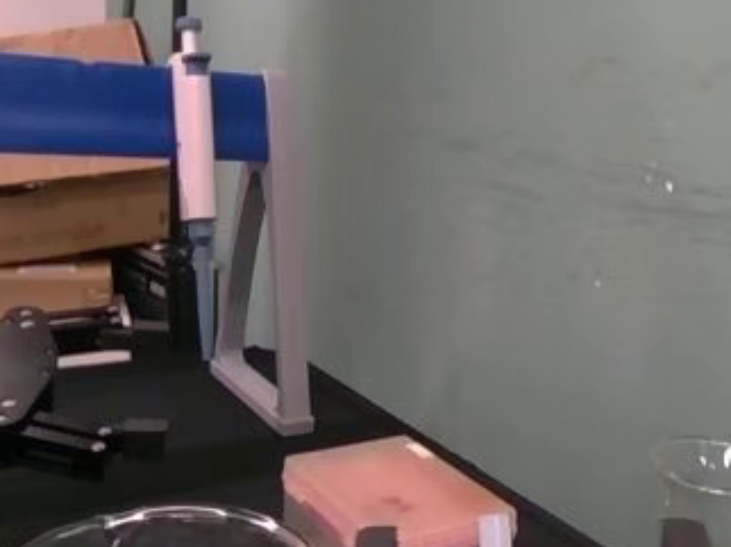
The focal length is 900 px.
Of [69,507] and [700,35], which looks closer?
[69,507]

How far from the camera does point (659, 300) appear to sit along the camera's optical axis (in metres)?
0.833

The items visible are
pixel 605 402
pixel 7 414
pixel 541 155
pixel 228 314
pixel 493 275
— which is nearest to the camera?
pixel 7 414

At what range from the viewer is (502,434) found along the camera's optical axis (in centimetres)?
107.1

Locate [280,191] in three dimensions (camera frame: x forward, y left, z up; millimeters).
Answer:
(708, 64, 64)

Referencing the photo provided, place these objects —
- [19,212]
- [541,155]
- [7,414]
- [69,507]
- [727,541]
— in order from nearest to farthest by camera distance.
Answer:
[727,541]
[7,414]
[69,507]
[541,155]
[19,212]

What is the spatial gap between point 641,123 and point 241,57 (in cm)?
104.3

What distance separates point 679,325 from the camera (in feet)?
2.662

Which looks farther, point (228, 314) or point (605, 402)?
point (605, 402)

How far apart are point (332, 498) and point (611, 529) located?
534 millimetres

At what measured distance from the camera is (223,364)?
814 millimetres

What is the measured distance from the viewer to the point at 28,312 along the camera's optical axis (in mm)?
457

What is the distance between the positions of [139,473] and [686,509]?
428 mm

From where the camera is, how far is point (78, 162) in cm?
184.2

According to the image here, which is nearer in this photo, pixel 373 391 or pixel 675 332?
pixel 675 332

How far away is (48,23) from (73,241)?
2.953 feet

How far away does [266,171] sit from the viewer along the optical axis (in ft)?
2.338

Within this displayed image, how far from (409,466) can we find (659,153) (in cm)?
45.5

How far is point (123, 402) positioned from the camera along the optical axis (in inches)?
29.46

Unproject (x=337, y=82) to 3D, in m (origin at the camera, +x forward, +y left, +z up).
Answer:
(1.385, 0.041, 0.294)

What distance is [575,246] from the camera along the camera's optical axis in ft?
3.056

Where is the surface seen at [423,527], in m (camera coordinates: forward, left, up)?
(0.448, -0.030, -0.126)

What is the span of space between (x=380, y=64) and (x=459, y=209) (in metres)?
0.281
